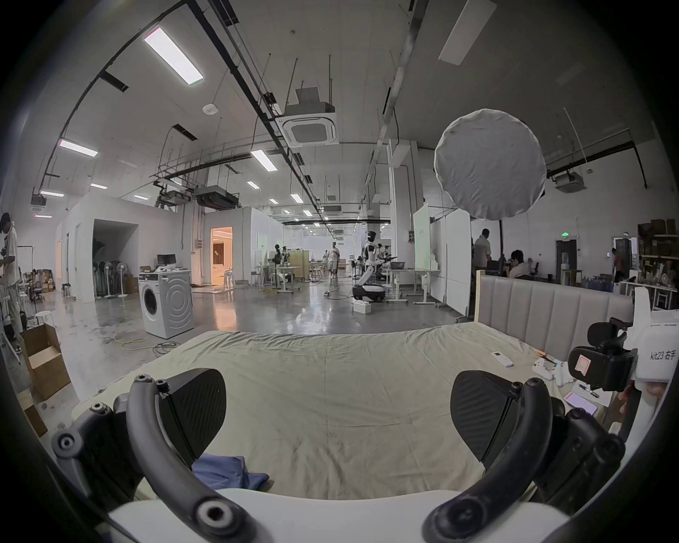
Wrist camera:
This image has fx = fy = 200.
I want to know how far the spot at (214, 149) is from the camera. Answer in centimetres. 520.9
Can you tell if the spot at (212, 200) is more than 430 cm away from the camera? yes
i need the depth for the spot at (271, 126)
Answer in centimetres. 319.5
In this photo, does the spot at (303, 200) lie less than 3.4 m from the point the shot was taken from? no
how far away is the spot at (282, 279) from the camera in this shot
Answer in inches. 233.9
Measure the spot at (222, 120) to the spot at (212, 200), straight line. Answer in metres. 2.660
